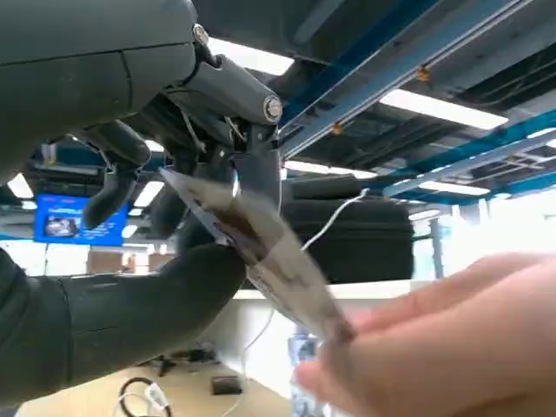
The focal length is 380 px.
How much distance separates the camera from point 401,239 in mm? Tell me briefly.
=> Point 401,239 has a depth from the camera of 486 mm.
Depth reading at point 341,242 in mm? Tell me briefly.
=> Along the camera's viewing axis, point 341,242 is 463 mm out.
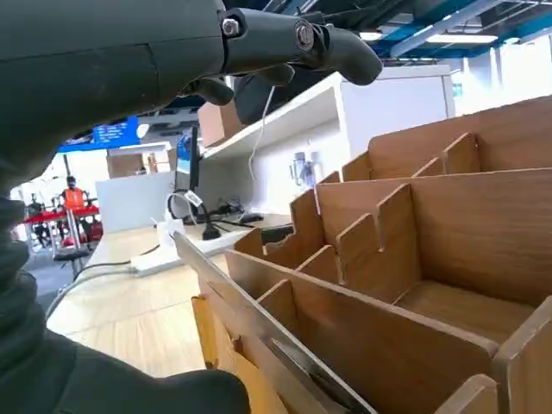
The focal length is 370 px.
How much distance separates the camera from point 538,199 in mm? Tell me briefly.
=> Point 538,199 has a depth from the camera of 127 mm.
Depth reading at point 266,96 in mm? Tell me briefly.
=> Along the camera's viewing axis, point 266,96 is 643 mm out.
